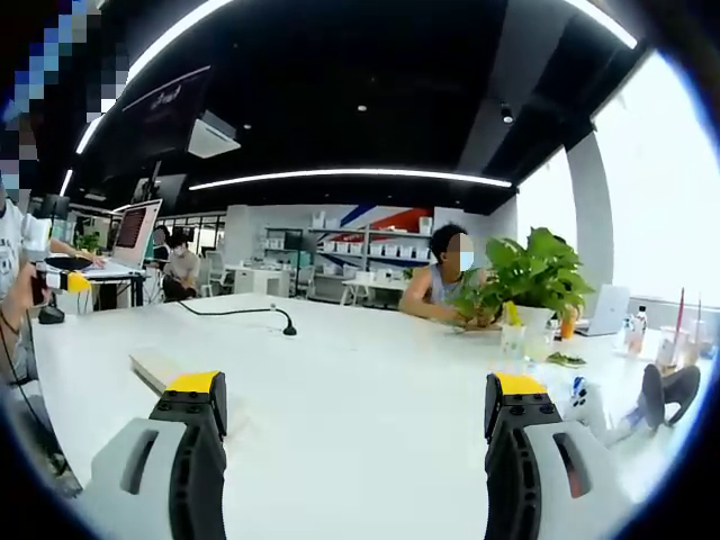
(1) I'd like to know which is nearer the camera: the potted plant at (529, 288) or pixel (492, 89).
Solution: That's the potted plant at (529, 288).
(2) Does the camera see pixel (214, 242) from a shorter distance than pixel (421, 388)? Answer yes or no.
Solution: no
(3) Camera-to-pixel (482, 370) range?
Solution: Maybe 42.1 cm.
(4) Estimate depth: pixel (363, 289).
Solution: It's 374.4 cm away.
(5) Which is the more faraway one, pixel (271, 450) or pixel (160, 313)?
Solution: The farther one is pixel (160, 313).
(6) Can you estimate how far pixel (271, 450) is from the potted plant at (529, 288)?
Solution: I get 67.2 cm.
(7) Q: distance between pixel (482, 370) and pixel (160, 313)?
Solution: Roughly 89.0 cm.
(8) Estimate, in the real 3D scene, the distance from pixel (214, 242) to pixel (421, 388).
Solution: It comes to 621.3 cm.
